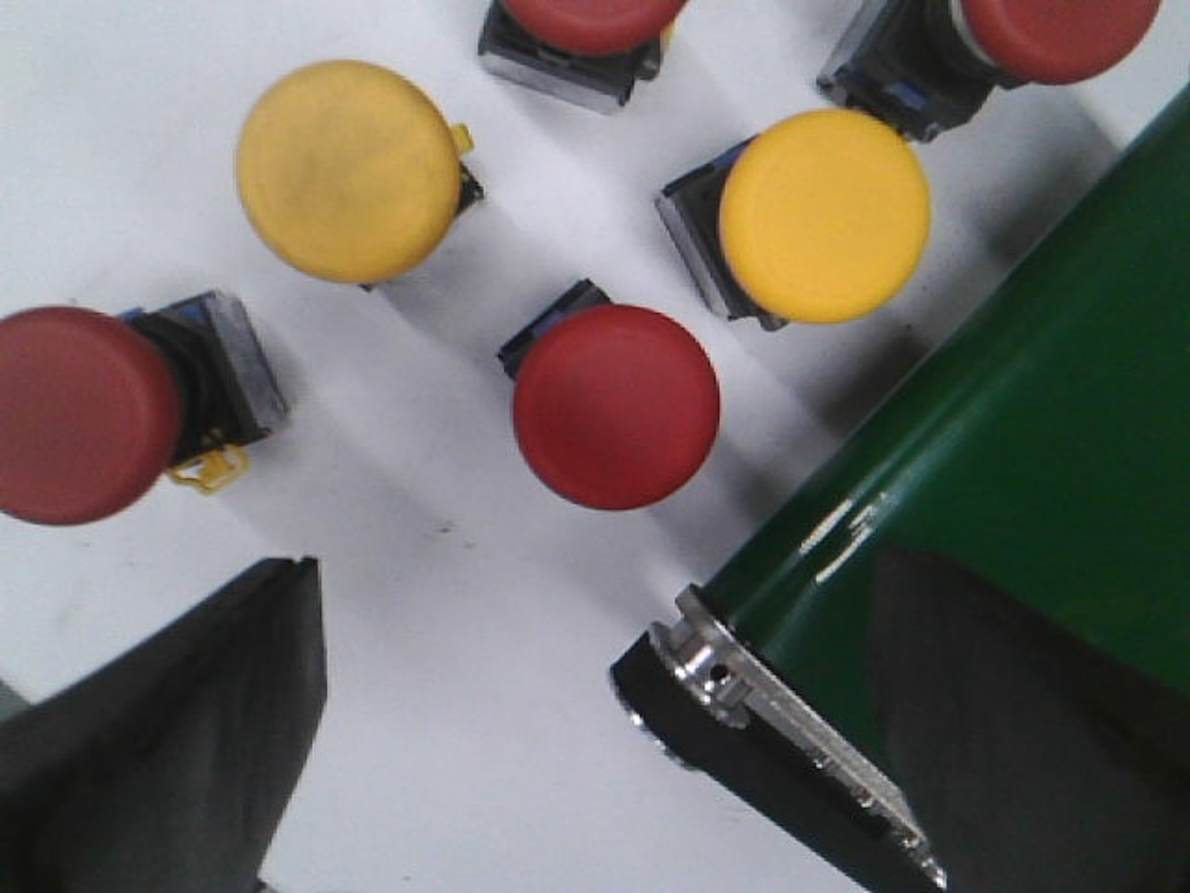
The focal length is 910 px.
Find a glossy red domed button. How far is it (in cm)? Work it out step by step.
Position in the image: (88, 391)
Endpoints: (90, 311), (90, 519)
Size in the image = 519 - 311 = 208 px
Real size: about 3.6 cm
Depth = focal length * real size / size in the image = 910 * 3.6 / 208 = 15.8 cm
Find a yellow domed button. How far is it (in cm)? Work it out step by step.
Position in the image: (824, 209)
Endpoints: (824, 110), (824, 320)
Size in the image = 320 - 110 = 210 px
Real size: about 3.7 cm
Depth = focal length * real size / size in the image = 910 * 3.7 / 210 = 16.0 cm
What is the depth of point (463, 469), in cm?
24.0
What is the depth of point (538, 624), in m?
0.248
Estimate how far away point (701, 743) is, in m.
0.179
